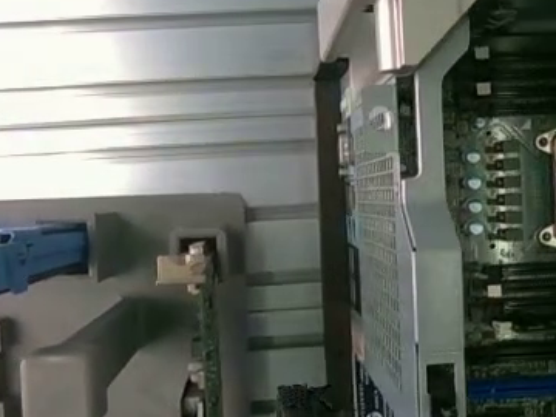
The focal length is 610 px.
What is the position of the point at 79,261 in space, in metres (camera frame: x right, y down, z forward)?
(-0.105, 0.028, 0.322)

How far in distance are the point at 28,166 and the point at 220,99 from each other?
0.124 meters

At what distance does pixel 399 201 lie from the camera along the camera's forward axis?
0.223 meters

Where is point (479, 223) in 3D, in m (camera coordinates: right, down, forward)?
(0.118, 0.009, 0.355)

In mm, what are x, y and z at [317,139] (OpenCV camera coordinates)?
(23, -40, 358)

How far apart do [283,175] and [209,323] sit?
0.113 metres

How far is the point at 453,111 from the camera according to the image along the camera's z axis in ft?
1.168

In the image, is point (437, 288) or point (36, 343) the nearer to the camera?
point (437, 288)

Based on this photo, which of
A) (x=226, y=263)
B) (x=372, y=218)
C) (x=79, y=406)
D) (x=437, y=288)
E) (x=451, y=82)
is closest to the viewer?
(x=437, y=288)

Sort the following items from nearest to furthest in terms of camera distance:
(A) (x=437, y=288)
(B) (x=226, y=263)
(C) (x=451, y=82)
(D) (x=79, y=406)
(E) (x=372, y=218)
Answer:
(A) (x=437, y=288) < (D) (x=79, y=406) < (E) (x=372, y=218) < (B) (x=226, y=263) < (C) (x=451, y=82)

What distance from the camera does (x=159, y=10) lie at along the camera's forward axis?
1.218 feet

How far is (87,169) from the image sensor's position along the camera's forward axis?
1.220 feet

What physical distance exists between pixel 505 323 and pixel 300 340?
0.398 ft

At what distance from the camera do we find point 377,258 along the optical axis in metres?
0.273

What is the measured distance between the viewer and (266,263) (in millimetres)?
375

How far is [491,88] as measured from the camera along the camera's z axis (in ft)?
1.158

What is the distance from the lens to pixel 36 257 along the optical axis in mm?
258

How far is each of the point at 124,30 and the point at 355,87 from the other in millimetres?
152

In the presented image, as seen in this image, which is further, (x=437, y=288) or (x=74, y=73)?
(x=74, y=73)

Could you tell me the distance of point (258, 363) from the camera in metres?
0.375

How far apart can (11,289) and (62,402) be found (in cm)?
4.8

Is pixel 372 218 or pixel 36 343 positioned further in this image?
pixel 36 343

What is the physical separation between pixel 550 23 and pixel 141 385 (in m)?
0.323
